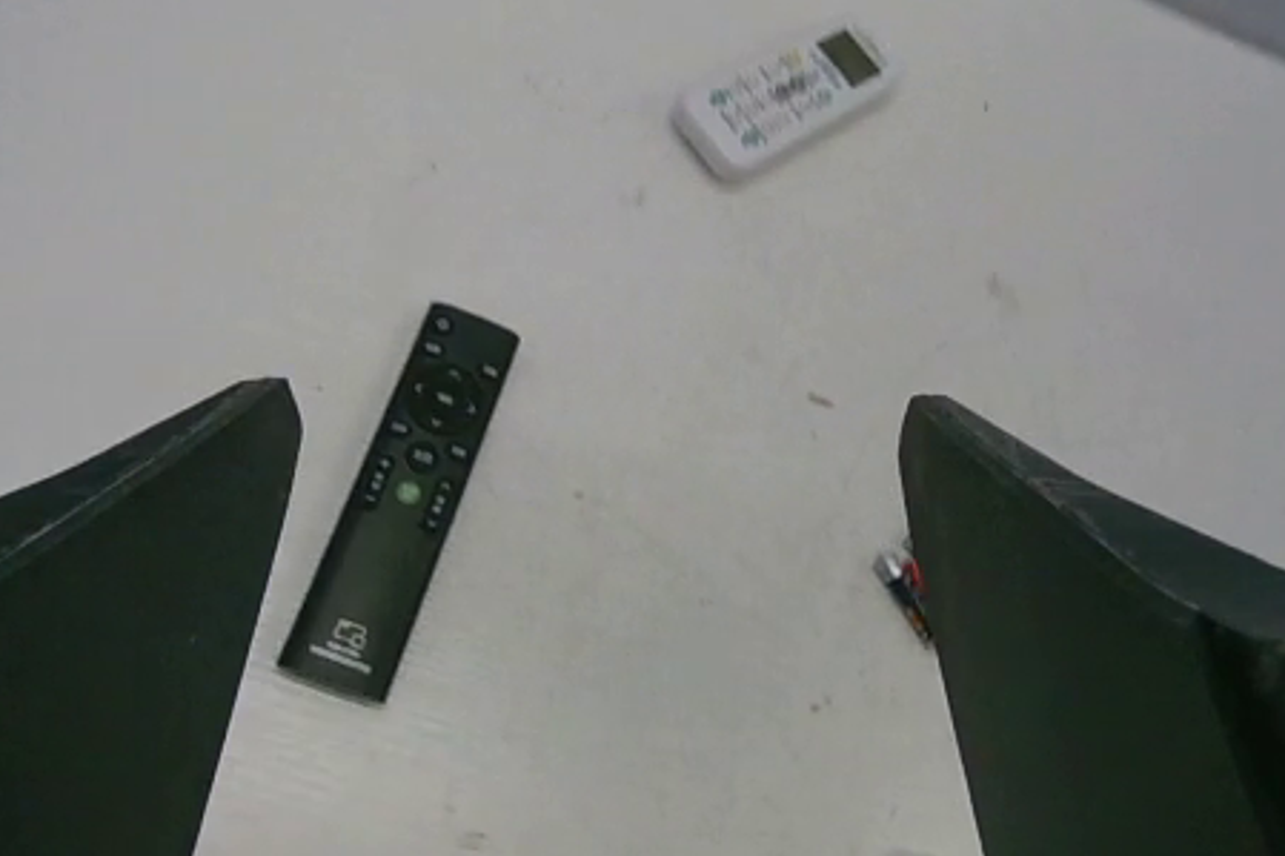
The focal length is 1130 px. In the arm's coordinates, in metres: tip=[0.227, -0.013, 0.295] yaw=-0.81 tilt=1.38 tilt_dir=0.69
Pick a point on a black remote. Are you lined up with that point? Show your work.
Black remote: pixel (356, 622)
Where the gripper would land if it went straight down: (365, 690)
Gap right in the picture ≈ -0.005 m
Gap up in the picture ≈ 0.022 m
Picture right, in the arm's axes = (cos(yaw), sin(yaw)) = (cos(-0.81), sin(-0.81)) = (0.689, -0.724)
Picture up, in the arm's axes = (-sin(yaw), cos(yaw)) = (0.724, 0.689)
Move = gap right × picture right + gap up × picture up = -0.005 × (0.689, -0.724) + 0.022 × (0.724, 0.689) = (0.012, 0.019) m
Target = tip + move = (0.227, -0.013) + (0.012, 0.019) = (0.239, 0.006) m
Length of the move = √(0.012² + 0.019²) = 0.022 m
Lined up (within 0.02 m)? 0.022 ≥ 0.02, so no
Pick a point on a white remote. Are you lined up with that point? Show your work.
White remote: pixel (756, 113)
Where the gripper would land if it went straight down: (365, 690)
Gap right in the picture ≈ 0.151 m
Gap up in the picture ≈ 0.269 m
Picture right, in the arm's axes = (cos(yaw), sin(yaw)) = (cos(-0.81), sin(-0.81)) = (0.689, -0.724)
Picture up, in the arm's axes = (-sin(yaw), cos(yaw)) = (0.724, 0.689)
Move = gap right × picture right + gap up × picture up = 0.151 × (0.689, -0.724) + 0.269 × (0.724, 0.689) = (0.299, 0.076) m
Target = tip + move = (0.227, -0.013) + (0.299, 0.076) = (0.526, 0.063) m
Length of the move = √(0.299² + 0.076²) = 0.309 m
Lined up (within 0.02 m)? 0.309 ≥ 0.02, so no
